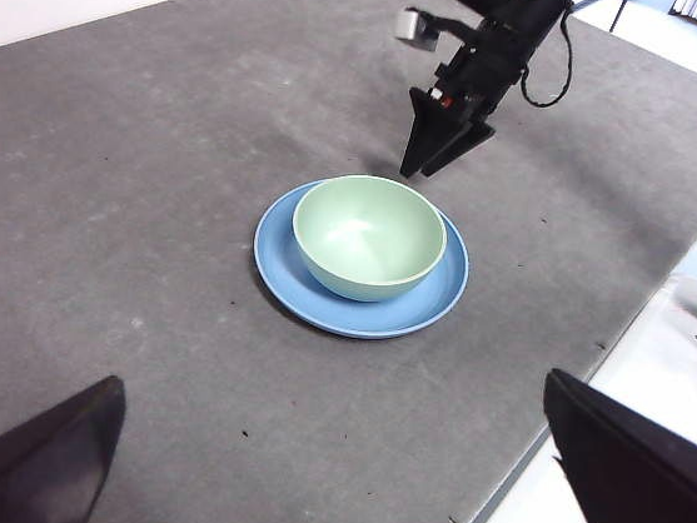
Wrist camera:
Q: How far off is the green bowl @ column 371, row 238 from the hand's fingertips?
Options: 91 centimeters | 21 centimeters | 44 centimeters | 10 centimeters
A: 44 centimeters
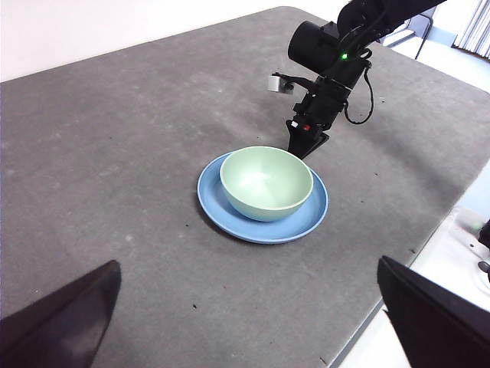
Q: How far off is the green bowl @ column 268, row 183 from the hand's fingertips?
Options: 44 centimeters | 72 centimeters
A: 44 centimeters
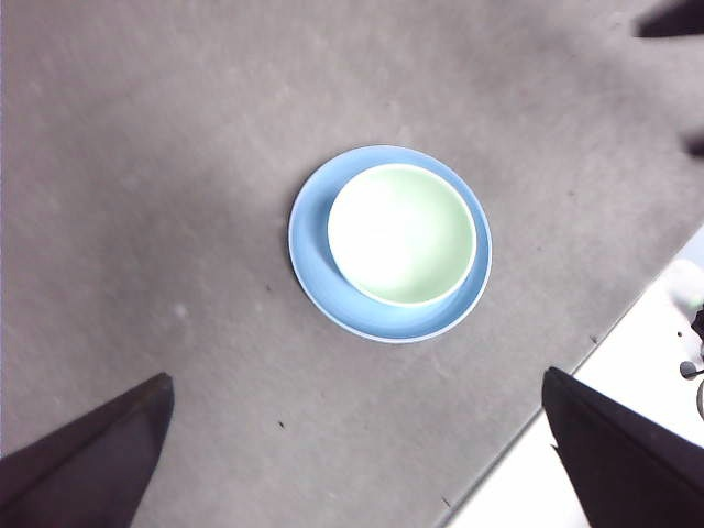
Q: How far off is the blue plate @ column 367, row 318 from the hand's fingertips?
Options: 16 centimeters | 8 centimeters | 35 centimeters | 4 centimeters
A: 35 centimeters
